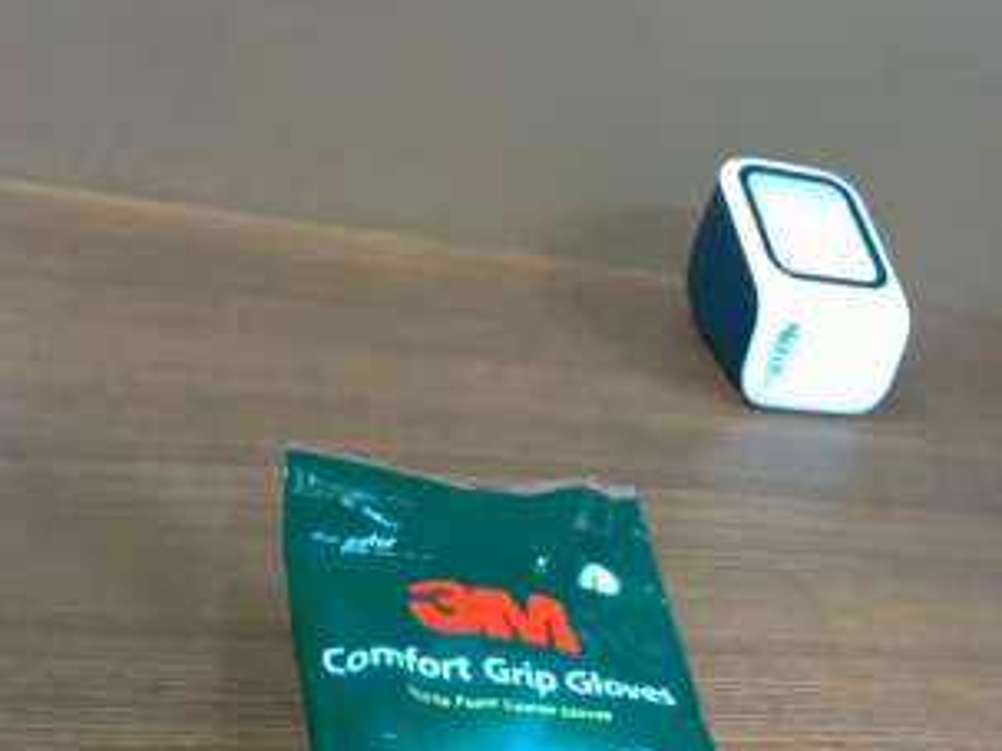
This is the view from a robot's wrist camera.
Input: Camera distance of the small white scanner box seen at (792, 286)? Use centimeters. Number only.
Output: 52.4
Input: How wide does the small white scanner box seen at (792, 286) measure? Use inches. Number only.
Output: 4.3
